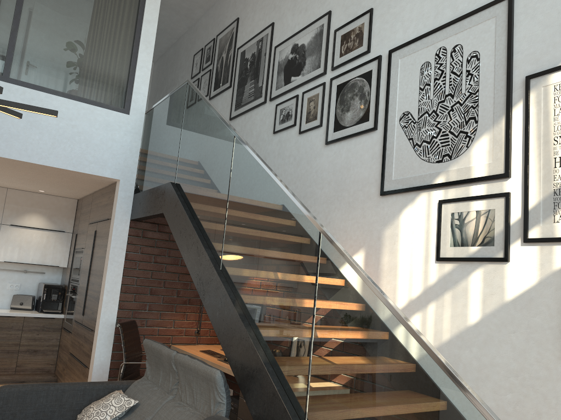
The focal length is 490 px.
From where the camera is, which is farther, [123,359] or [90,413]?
[123,359]

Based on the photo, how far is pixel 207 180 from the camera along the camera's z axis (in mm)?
3657

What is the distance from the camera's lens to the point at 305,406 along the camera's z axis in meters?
2.29

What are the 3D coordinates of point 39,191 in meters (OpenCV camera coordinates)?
(-3.15, -0.24, 6.35)

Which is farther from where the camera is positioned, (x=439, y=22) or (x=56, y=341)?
(x=56, y=341)

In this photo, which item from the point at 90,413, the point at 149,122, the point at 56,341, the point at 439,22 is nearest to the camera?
the point at 90,413

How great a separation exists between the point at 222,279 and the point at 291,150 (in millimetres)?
2108

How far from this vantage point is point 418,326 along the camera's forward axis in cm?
325

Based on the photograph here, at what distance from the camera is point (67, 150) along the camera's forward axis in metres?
4.74

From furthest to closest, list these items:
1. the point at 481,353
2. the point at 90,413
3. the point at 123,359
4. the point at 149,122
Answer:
the point at 149,122 > the point at 123,359 > the point at 90,413 > the point at 481,353

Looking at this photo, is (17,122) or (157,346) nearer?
(157,346)

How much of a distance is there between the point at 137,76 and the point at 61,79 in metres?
0.75

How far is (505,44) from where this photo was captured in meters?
3.02

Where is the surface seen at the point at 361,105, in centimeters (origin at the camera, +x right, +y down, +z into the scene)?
(68, -88, 408)

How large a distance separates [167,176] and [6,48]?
6.49 feet

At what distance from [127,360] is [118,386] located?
91cm

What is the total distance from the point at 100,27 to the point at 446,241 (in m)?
4.11

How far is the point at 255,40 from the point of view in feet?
19.5

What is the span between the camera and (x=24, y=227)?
636 cm

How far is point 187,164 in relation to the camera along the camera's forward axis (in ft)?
13.3

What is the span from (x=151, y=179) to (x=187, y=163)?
888mm

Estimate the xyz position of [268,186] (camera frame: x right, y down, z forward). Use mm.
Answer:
(-70, -142, 2892)

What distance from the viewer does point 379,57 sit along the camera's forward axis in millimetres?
3980
